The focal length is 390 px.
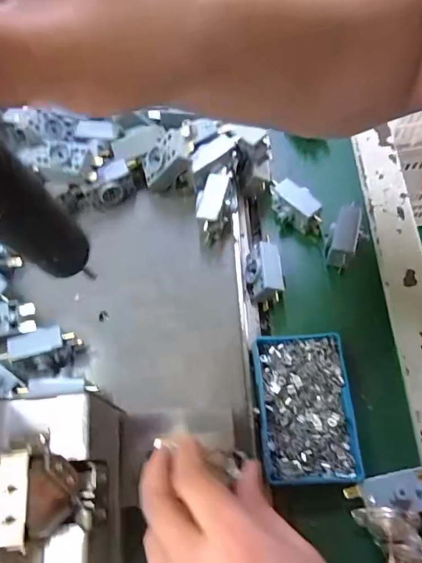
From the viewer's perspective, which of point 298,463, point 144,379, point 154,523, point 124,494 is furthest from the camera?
point 144,379

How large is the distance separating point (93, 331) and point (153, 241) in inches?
3.92

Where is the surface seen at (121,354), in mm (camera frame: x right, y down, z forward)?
(-78, 64, 326)

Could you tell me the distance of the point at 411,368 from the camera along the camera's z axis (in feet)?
1.07

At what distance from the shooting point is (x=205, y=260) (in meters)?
0.36

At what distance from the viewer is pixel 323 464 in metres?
0.29

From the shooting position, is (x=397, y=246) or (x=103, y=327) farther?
(x=397, y=246)

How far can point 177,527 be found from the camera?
0.560ft

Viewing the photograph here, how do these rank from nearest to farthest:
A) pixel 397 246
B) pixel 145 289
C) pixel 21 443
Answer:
pixel 21 443
pixel 145 289
pixel 397 246

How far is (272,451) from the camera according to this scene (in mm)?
289

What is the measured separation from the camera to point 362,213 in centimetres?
38.0

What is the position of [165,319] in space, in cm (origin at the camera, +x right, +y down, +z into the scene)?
(-4.0, 3.4, 33.1)

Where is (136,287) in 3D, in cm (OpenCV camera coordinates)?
(-6.8, 0.8, 34.8)

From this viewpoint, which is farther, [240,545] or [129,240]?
[129,240]

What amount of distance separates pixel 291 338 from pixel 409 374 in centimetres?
10.1

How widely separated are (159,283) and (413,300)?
21.9cm

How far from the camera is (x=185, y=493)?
0.18m

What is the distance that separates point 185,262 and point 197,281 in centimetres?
2.3

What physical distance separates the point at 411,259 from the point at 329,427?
17.4 centimetres

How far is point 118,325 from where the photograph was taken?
0.33 m

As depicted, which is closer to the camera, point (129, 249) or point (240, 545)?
point (240, 545)

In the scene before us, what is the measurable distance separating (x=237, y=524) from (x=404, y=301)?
259 millimetres

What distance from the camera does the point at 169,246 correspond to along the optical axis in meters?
0.37
